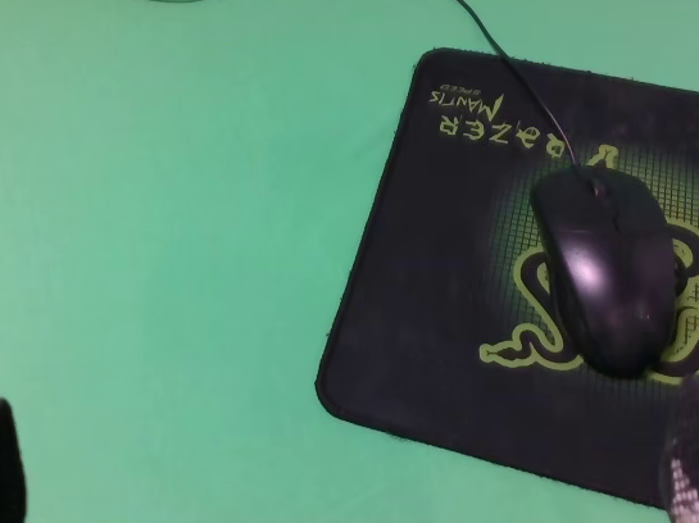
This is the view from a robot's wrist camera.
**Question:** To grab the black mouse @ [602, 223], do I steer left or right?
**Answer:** Right

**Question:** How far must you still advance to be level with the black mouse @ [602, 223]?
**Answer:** ~24.6 cm

